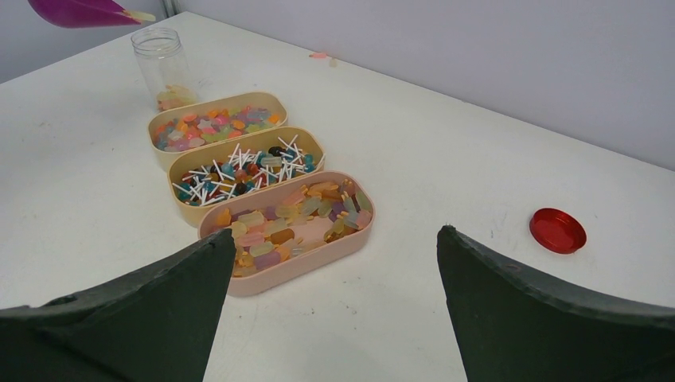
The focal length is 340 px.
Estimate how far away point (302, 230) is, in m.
0.409
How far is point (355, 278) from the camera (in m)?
0.377
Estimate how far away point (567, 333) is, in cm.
6.6
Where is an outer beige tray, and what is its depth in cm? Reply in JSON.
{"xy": [249, 286], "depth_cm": 33.5}
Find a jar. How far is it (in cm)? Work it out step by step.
Pixel: (158, 48)
Endpoints: (142, 75), (186, 59)
Size in the image = √((186 - 142)² + (75 - 59)²) = 47 px
Real size ≈ 6.6 cm
Depth = focal length · real size / size in the image = 340 · 6.6 / 47 = 47.7 cm
